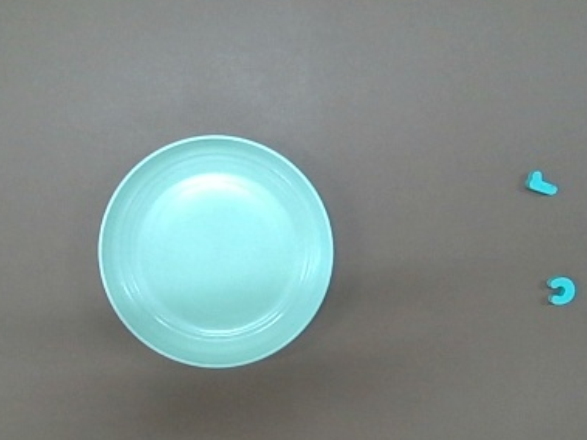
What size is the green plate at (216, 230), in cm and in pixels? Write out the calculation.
True span: about 19.5 cm
Edges: (99, 250), (332, 250)
Span in pixels = 332 - 99 = 233 px
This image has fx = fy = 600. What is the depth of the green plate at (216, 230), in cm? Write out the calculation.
Depth = focal length * true span / span in pixels = 600 * 19.5 / 233 = 50.2 cm
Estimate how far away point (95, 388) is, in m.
0.54
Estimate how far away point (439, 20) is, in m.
0.51
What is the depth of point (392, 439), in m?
0.55
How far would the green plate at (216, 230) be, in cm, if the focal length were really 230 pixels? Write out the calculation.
Depth = focal length * true span / span in pixels = 230 * 19.5 / 233 = 19.2 cm
